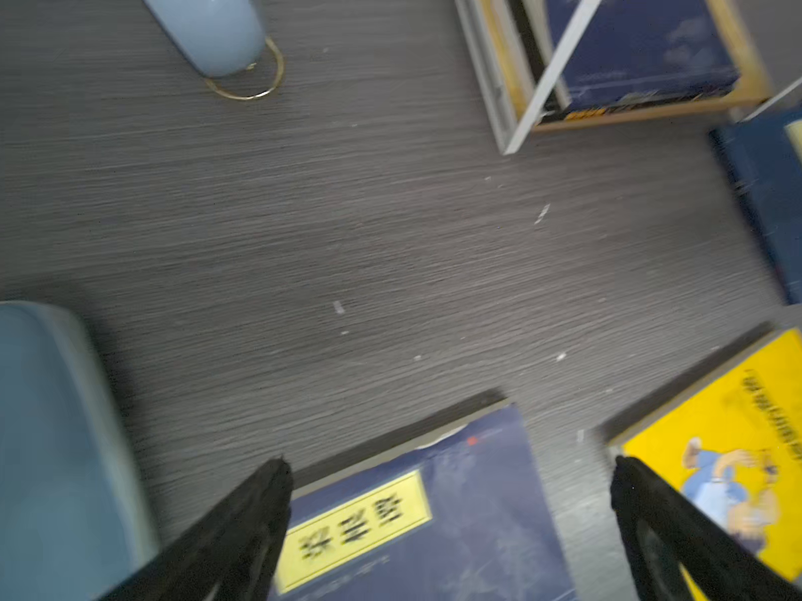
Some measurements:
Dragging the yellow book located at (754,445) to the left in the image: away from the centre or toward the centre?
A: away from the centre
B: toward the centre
B: toward the centre
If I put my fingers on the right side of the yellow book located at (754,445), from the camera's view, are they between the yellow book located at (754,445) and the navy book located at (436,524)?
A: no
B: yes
A: no
